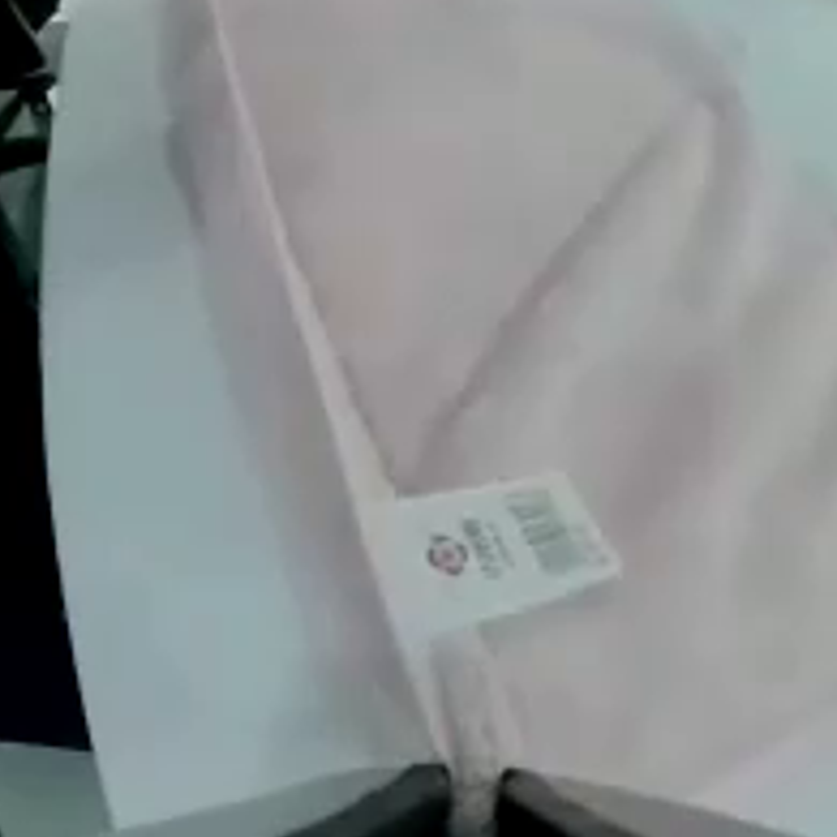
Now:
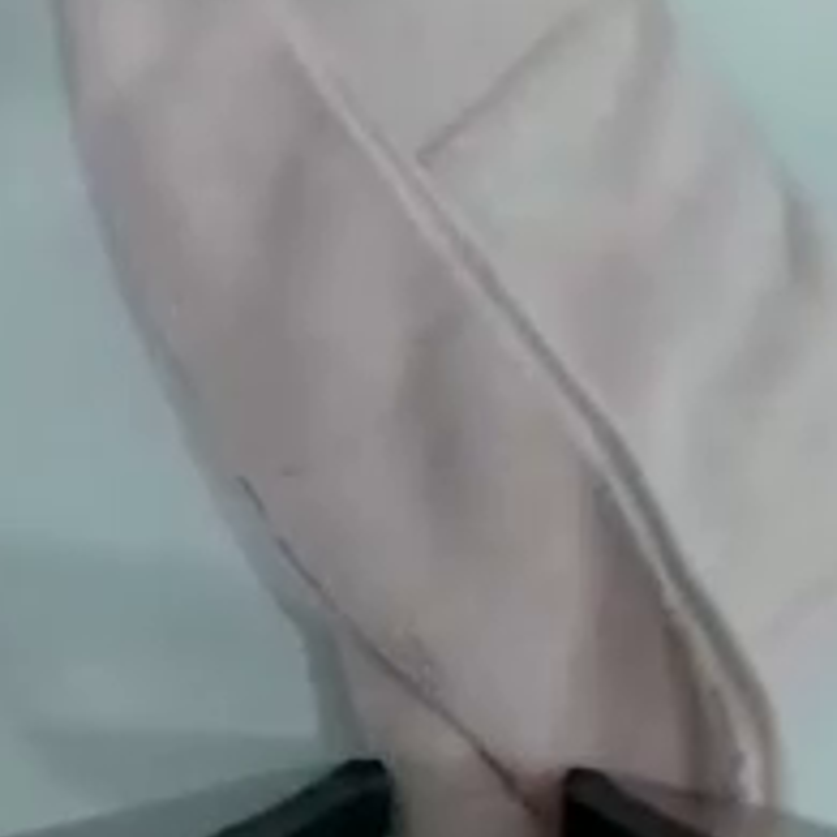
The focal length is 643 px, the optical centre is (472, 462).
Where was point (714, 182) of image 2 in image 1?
[791, 276]
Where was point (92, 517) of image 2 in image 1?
[279, 610]
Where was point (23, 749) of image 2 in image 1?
[231, 767]
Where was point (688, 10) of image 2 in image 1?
[772, 92]
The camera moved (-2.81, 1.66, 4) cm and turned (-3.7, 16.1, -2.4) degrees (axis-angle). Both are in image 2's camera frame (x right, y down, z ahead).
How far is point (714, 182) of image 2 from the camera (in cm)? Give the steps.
Match in image 1: (791, 276)
Lens distortion: too large to triangulate
Estimated depth: about 21.7 cm
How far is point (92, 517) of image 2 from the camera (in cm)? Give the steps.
Match in image 1: (279, 610)
Lens distortion: too large to triangulate
Estimated depth: about 11.1 cm
